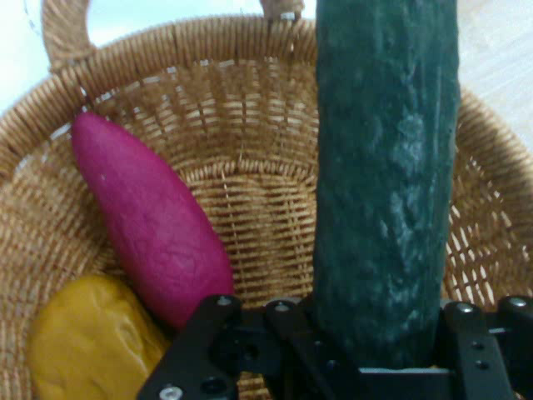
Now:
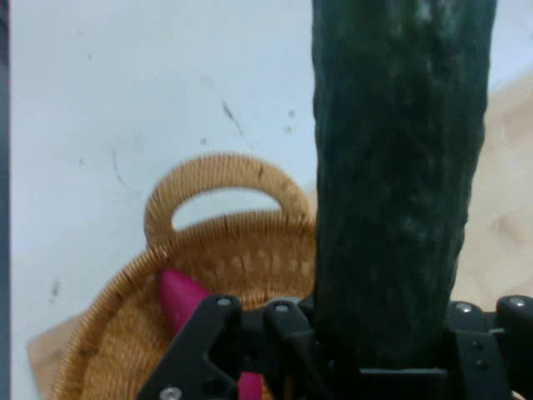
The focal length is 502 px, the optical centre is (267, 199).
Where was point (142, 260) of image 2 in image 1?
[45, 94]
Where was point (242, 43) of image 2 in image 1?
out of view
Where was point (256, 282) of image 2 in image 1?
[224, 149]
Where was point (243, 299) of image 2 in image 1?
[205, 172]
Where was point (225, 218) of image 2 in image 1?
[173, 27]
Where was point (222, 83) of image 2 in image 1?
out of view
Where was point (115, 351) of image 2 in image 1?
[15, 237]
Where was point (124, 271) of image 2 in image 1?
[16, 109]
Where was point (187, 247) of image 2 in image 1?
[116, 77]
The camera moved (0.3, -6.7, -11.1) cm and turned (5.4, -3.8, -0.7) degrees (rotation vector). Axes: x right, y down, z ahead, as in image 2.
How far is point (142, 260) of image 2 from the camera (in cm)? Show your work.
Match in image 1: (45, 94)
Lens distortion: small
Without the rotation = (45, 94) rotated by (-5.4, 3.8, 0.7) degrees = (88, 142)
Parallax in y = 142 - 260 = -118 px
Pixels from centre = 142 - 199 = -57 px
Depth = (focal length · move down - pixels from centre · move ahead) / parallax = (502 · (-6.7) - (-57) · (-11.1)) / (-118) = (-3363.4 - 632.7) / (-118) = -3996.1 / (-118) = 33.9 cm
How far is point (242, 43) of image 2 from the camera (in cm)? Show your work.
Match in image 1: out of view, so can't triangulate
Depth ≈ 49.3 cm
